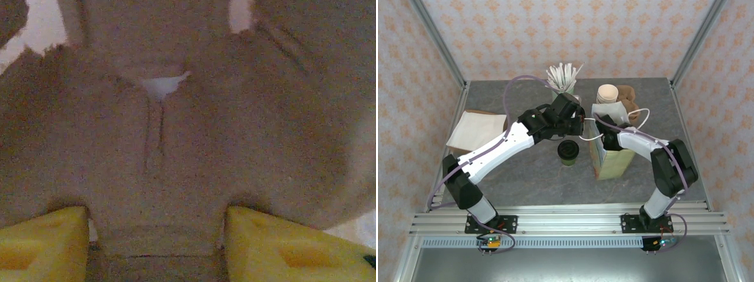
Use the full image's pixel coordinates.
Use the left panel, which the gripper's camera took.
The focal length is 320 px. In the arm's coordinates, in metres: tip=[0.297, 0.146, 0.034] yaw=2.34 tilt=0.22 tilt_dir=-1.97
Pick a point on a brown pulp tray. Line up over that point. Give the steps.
Brown pulp tray: pixel (152, 112)
Spot straight below the gripper: (157, 221)
Error right in the picture ≈ -0.002 m
Error up in the picture ≈ 0.030 m
Picture right, in the arm's axes = (cos(yaw), sin(yaw)) = (cos(2.34), sin(2.34)) = (-0.696, 0.718)
Picture up, in the arm's axes = (-sin(yaw), cos(yaw)) = (-0.718, -0.696)
Move = error right · picture right + error up · picture up = -0.002 · (-0.696, 0.718) + 0.030 · (-0.718, -0.696) = (-0.020, -0.022) m
New position = tip + move = (0.297, 0.146) + (-0.020, -0.022) = (0.277, 0.124) m
Length of the move = √((-0.020)² + (-0.022)²) = 0.030 m
Lined up before moving (within 0.02 m)? 0.030 ≥ 0.02, so no
